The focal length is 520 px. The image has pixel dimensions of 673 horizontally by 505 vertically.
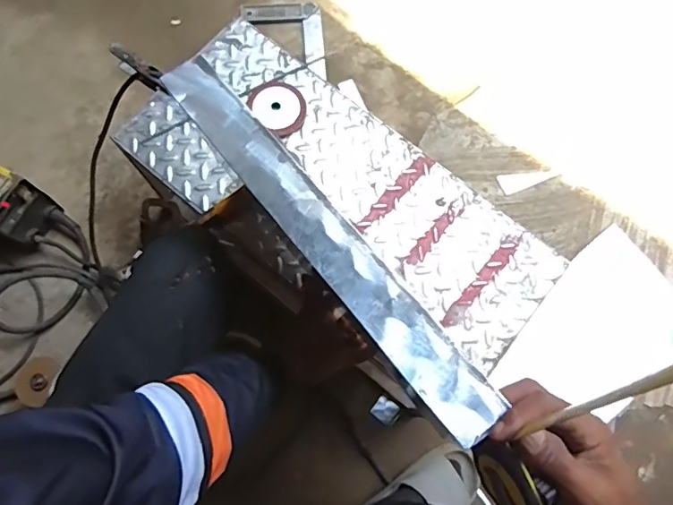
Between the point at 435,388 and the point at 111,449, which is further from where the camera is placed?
the point at 435,388

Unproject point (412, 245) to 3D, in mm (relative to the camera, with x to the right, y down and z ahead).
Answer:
(113, -10, 772)

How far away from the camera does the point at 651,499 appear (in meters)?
0.945

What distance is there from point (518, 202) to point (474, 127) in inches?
7.96

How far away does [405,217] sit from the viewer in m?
0.783

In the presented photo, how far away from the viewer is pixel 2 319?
0.998m

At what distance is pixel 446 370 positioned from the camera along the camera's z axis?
1.328 ft

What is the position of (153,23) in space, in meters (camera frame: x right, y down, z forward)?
(-0.441, -0.551, 1.240)

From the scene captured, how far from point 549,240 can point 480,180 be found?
194mm

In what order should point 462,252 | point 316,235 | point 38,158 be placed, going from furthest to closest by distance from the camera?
1. point 38,158
2. point 462,252
3. point 316,235

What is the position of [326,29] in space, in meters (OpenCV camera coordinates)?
(-0.024, -0.527, 1.220)

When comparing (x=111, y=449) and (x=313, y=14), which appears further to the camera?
(x=313, y=14)

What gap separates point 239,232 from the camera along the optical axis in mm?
763

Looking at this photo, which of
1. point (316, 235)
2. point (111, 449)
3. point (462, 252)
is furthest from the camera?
point (462, 252)

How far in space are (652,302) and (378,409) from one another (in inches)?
23.55

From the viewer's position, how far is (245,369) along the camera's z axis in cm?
55.1

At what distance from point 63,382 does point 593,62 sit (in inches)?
47.21

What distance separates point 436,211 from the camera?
78.7cm

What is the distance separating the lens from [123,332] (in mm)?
527

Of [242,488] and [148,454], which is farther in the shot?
[242,488]

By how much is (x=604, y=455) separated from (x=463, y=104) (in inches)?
37.70

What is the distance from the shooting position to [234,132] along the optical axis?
49.4 centimetres

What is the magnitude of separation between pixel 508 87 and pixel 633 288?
20.11 inches
